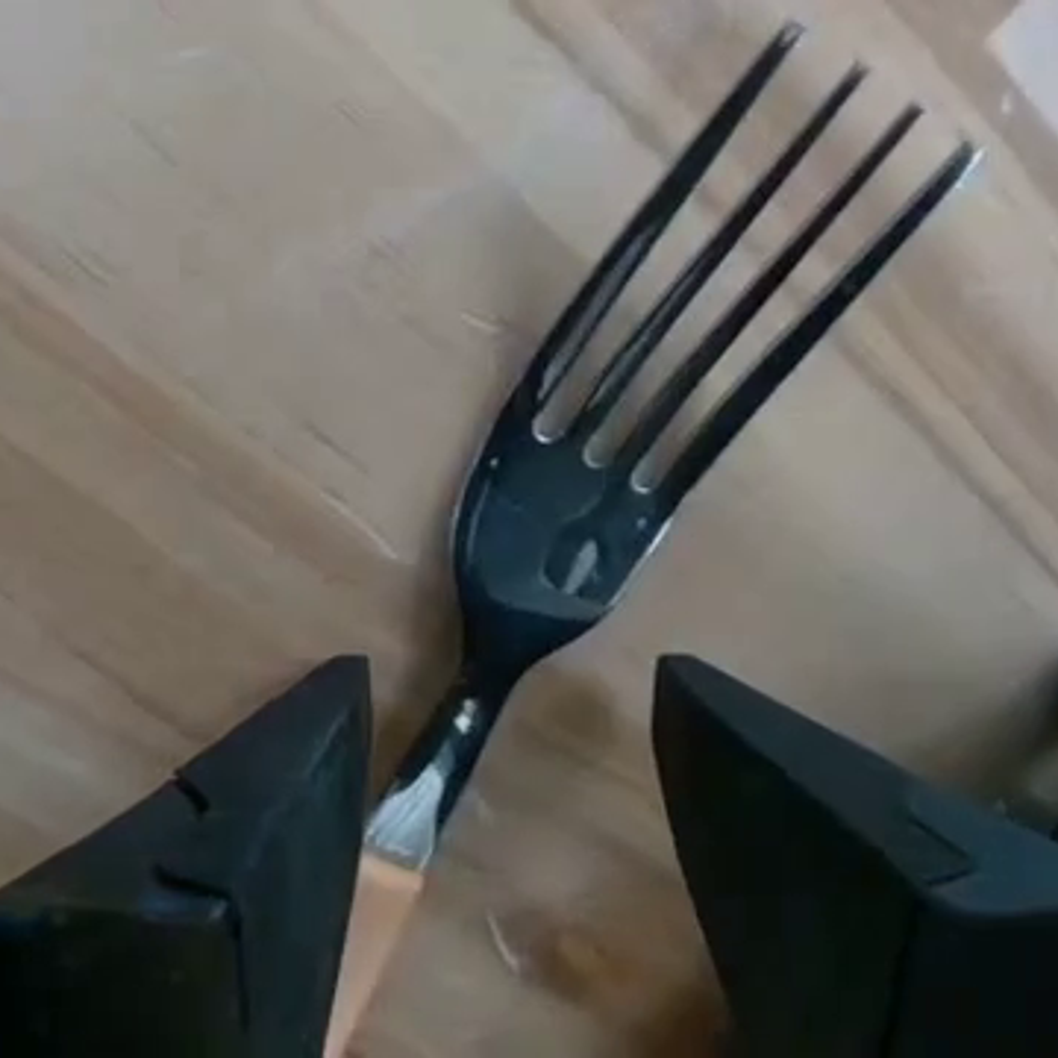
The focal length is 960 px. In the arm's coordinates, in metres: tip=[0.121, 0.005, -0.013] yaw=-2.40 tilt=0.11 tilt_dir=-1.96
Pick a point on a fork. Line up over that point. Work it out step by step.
Fork: at (636, 471)
Going straight down, the gripper lands at: (518, 696)
Error right in the image ≈ 0.012 m
Error up in the image ≈ 0.026 m
Image right, in the arm's axes = (cos(yaw), sin(yaw)) = (cos(-2.40), sin(-2.40)) = (-0.737, -0.675)
Image up, in the arm's axes = (-sin(yaw), cos(yaw)) = (0.675, -0.737)
Move = error right × image right + error up × image up = 0.012 × (-0.737, -0.675) + 0.026 × (0.675, -0.737) = (0.009, -0.027) m
New position = tip + move = (0.121, 0.005) + (0.009, -0.027) = (0.130, -0.022) m
Distance to move = √(0.009² + (-0.027)²) = 0.028 m
Already lined up (within 0.02 m)? 0.028 ≥ 0.02, so no
